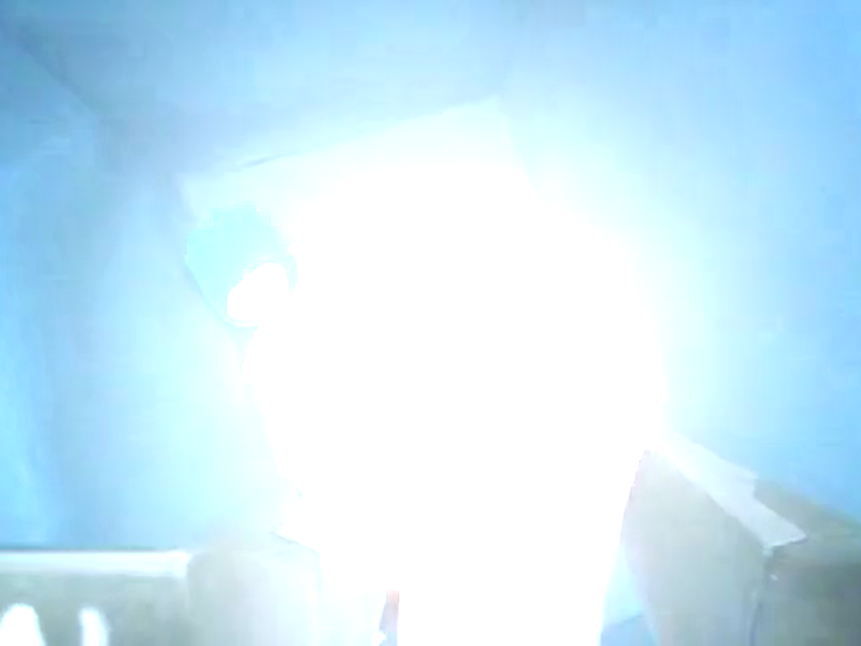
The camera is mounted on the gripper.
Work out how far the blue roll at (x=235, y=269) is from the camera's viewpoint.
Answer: 27.7 cm
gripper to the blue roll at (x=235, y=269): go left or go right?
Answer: Left
